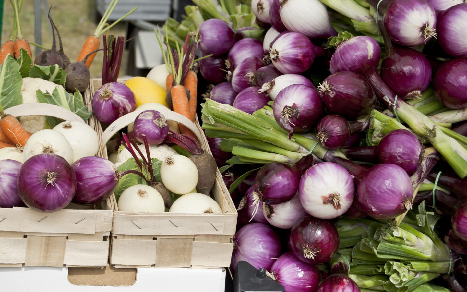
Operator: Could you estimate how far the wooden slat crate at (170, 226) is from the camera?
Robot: 89.8cm
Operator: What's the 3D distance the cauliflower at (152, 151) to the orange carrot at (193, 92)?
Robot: 24.8cm
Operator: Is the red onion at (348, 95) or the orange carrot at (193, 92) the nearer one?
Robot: the red onion
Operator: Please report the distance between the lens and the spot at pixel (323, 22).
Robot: 111.3cm
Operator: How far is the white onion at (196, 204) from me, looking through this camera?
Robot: 95.5cm
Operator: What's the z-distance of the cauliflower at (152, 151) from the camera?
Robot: 107.4cm
